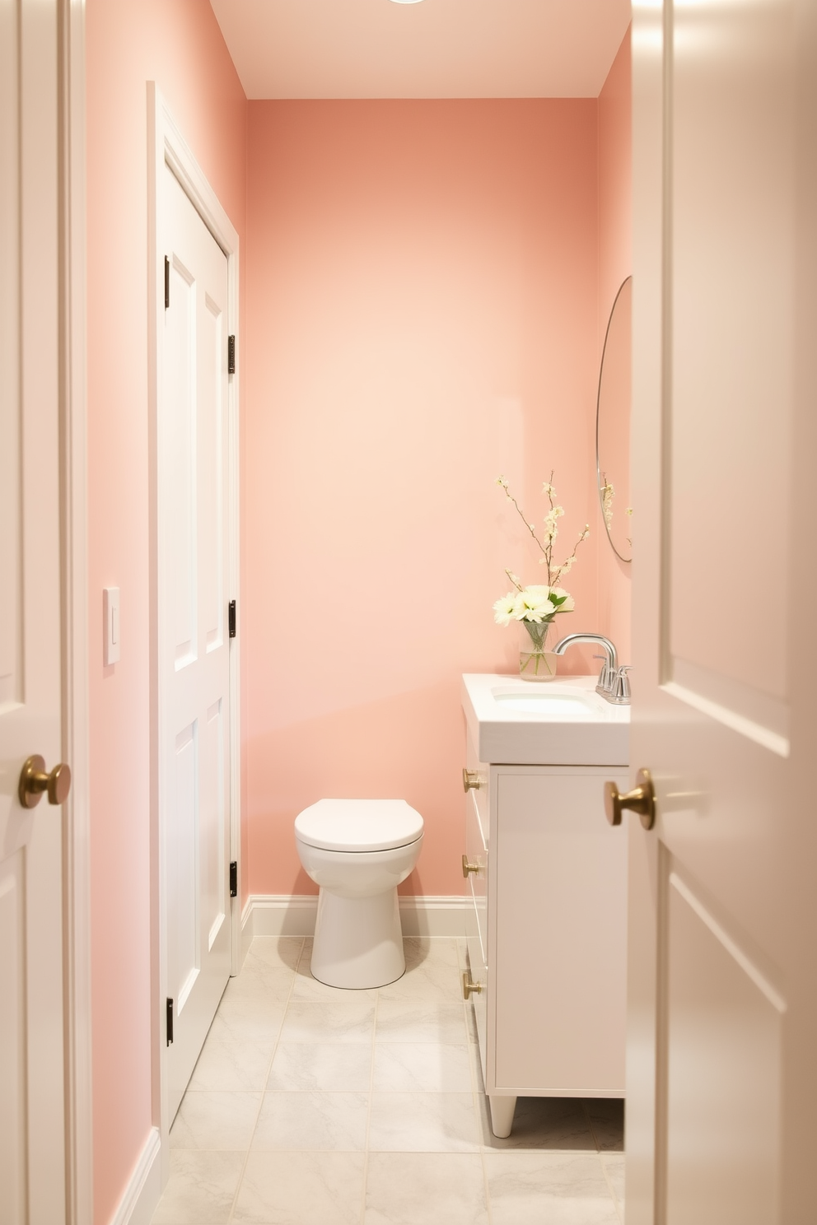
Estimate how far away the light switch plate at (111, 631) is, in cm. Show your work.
Edge pixels: (111, 587), (111, 665)
Physical size ≈ 12.9 cm
Size in the image = 665 - 587 = 78 px
Focal length ≈ 860 px
Depth = focal length · physical size / size in the image = 860 · 12.9 / 78 = 142.2 cm
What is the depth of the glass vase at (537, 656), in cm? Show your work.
Edge pixels: (534, 621), (534, 681)
Physical size ≈ 17.6 cm
Size in the image = 681 - 621 = 60 px
Depth = focal length · physical size / size in the image = 860 · 17.6 / 60 = 252.3 cm
